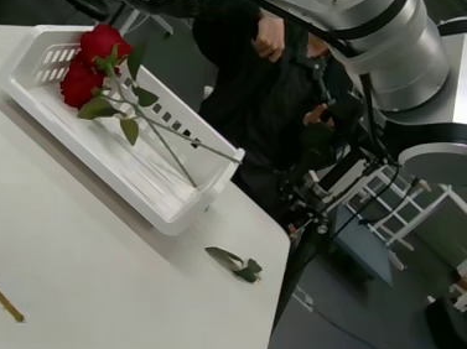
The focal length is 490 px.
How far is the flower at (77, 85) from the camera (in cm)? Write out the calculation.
Real size ≈ 7.5 cm
Endpoints: (65, 103), (90, 68)
Size in the image = √((90 − 65)² + (103 − 68)²) = 43 px
Distance from the camera = focal length × real size ÷ size in the image = 490 × 7.5 ÷ 43 = 85.5 cm
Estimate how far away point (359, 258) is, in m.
3.399
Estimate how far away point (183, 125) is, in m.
0.932
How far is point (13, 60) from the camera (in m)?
0.715
